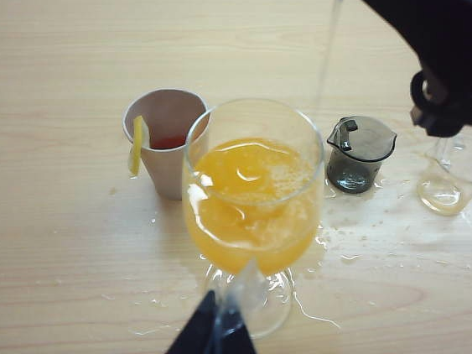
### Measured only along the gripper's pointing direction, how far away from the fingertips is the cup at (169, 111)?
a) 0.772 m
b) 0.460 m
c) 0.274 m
c)

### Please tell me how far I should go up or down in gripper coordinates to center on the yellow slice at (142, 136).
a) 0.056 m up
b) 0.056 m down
b)

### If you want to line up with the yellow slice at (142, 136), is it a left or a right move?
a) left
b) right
a)

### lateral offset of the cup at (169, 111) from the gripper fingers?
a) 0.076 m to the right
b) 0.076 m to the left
b)

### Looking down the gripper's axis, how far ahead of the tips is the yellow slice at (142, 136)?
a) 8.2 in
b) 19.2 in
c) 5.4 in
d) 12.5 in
a)

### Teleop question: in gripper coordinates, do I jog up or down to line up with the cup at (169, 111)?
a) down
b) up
a)

